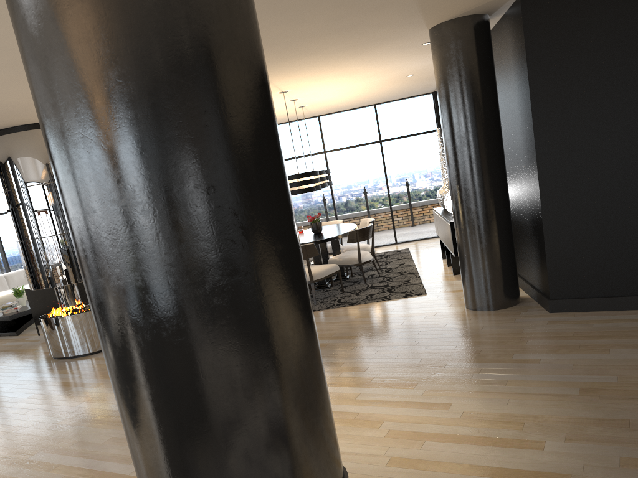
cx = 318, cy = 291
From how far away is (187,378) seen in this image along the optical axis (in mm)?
2075

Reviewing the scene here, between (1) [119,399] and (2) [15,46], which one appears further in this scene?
(2) [15,46]

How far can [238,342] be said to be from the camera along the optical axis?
2098 mm

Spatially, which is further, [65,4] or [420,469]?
[420,469]

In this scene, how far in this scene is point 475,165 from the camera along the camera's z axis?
203 inches

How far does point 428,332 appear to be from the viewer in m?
5.17

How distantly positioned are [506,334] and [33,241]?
529 centimetres

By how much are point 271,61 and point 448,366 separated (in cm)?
331

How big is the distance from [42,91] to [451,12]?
12.6 feet

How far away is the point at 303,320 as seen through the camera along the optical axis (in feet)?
7.49

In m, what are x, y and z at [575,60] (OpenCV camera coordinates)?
(2.08, -1.87, 4.46)

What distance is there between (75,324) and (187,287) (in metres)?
5.17

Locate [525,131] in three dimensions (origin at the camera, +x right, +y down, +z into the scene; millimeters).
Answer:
(1872, -1452, 4986)

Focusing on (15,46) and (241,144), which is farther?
(15,46)

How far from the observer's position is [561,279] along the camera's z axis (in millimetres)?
4951

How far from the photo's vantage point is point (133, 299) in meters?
2.02

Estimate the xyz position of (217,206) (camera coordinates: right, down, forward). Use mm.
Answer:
(-372, -312, 2006)

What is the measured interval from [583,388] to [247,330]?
2421 mm

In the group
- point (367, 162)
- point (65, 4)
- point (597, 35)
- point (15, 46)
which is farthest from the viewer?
point (367, 162)

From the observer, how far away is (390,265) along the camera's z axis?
8.78 meters

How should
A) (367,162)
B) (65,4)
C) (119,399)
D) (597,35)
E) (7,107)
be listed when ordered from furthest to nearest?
(367,162)
(7,107)
(597,35)
(119,399)
(65,4)

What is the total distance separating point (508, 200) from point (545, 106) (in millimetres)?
968

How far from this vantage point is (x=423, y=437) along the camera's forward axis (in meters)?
3.24
